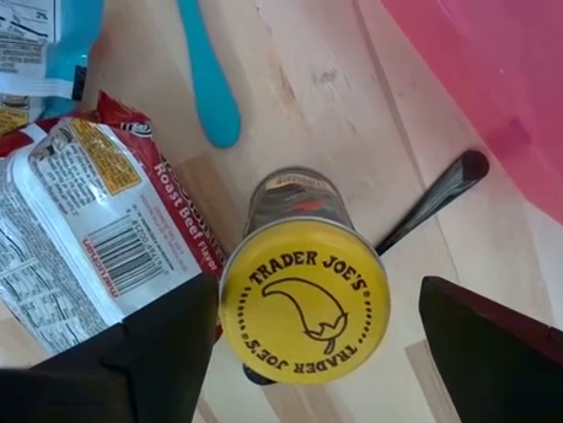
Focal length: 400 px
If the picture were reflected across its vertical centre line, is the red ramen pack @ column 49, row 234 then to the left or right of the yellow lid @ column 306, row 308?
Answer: right
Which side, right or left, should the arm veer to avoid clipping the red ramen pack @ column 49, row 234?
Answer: right
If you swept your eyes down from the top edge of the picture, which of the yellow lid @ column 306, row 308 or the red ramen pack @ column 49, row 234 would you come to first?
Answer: the red ramen pack
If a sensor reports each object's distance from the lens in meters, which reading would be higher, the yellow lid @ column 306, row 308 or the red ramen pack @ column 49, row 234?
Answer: the red ramen pack
